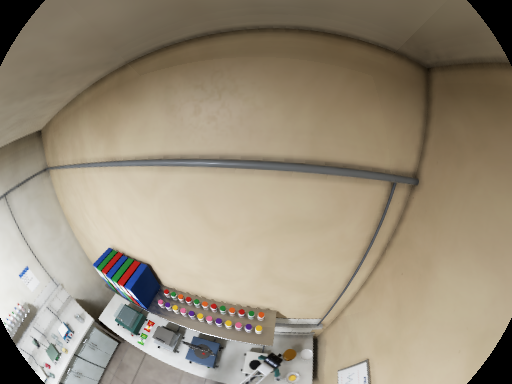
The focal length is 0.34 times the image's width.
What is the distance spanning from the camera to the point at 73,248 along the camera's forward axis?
53.09 inches

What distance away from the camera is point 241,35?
1.356 feet

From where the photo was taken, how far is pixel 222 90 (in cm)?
51.5

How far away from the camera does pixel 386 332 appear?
450 millimetres

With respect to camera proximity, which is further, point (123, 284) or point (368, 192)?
point (123, 284)

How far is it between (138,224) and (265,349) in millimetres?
1597

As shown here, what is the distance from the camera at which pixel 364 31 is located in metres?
0.284

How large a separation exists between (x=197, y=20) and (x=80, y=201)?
5.559 feet

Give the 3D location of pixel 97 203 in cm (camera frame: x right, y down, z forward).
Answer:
(-121.2, 8.8, 91.7)

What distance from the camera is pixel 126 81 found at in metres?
0.518

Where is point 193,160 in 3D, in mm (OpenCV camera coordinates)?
(-237, -120, 616)

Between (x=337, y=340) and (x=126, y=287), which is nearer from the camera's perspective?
(x=126, y=287)

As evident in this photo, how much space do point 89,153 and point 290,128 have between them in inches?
48.14

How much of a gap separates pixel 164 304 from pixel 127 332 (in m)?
1.011

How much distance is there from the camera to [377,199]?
596 mm

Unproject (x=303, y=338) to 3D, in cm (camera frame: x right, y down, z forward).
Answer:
(48.6, 150.0, 126.2)

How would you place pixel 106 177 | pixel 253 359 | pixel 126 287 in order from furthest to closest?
pixel 253 359 > pixel 126 287 > pixel 106 177

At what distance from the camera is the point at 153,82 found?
1.699ft

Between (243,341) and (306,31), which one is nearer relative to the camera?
(306,31)

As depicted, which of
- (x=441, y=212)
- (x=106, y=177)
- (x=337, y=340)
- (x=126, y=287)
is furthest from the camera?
(x=337, y=340)

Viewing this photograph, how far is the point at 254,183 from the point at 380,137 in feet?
1.692

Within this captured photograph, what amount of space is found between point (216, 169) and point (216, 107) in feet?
0.774

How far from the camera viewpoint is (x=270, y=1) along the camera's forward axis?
0.235m
